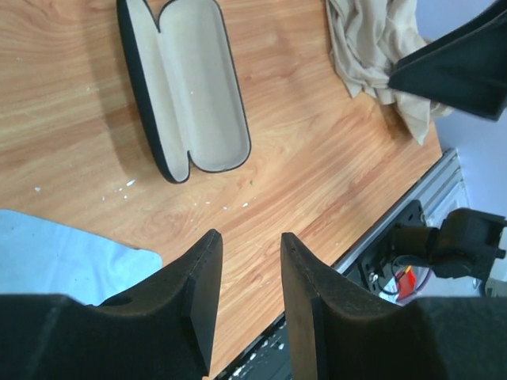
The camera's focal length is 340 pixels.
In the photo, does the case appear to the left of the hand? Write 1 for yes and 0 for no.
Answer:
1
Quick one: lateral offset from the jaws to the cloth at (x=375, y=36)?
Answer:
Right 6.3 inches.
What is the projected distance from the fingertips to the cloth at (x=375, y=36) along the approach direction?
Answer:
Approx. 15.1 inches.
